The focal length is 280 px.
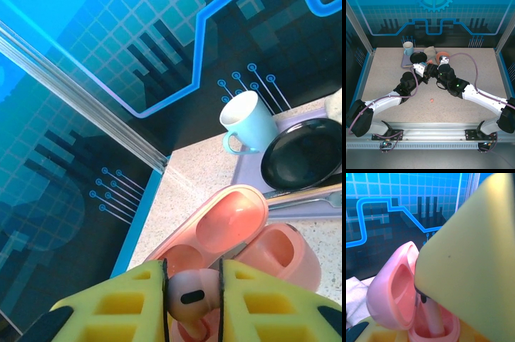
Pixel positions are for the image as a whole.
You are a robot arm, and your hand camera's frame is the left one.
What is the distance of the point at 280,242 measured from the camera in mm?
99

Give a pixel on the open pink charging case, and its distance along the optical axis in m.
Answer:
(246, 235), 0.102 m

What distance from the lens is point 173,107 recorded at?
2.256 feet

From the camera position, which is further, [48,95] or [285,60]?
[48,95]

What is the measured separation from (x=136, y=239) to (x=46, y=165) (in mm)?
280

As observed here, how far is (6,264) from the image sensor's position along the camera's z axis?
1.885ft

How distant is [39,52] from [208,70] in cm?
41.1

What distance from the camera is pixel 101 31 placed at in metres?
0.576

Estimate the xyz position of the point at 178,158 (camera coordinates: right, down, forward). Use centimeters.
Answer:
(2.2, -3.5, 78.7)

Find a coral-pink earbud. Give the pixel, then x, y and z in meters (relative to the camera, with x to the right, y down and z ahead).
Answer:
[190,298], at (0.006, 0.036, 0.077)

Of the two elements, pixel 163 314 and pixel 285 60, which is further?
pixel 285 60

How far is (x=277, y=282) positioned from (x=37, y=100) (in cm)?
73.3

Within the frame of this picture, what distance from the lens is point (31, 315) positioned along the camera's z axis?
1.909ft

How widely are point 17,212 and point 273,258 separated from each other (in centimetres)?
62.8

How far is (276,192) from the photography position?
45.8 centimetres

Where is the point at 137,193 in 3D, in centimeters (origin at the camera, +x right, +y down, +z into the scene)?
(-9.6, 6.6, 82.4)

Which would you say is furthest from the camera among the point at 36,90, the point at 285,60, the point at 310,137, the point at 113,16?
the point at 36,90

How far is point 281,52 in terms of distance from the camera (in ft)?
1.587

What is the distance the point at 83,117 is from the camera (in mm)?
757
